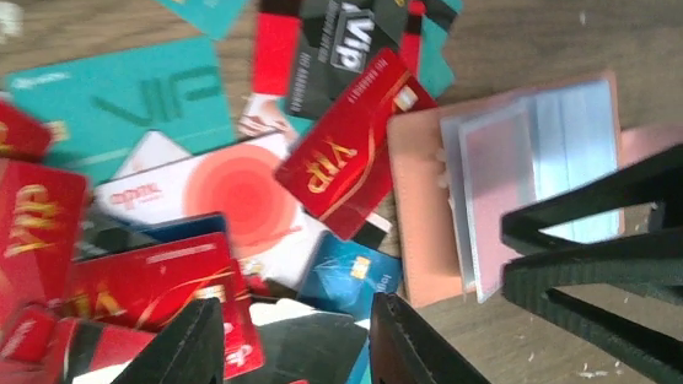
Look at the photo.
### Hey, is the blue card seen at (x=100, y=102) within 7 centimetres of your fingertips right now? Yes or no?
no

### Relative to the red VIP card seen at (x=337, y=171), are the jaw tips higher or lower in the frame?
lower

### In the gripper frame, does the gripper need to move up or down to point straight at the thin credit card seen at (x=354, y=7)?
up

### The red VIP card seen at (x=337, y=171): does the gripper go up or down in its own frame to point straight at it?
down

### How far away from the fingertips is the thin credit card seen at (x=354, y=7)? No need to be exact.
17 centimetres

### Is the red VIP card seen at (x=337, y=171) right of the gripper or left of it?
right

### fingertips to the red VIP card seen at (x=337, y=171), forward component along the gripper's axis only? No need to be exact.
14 centimetres

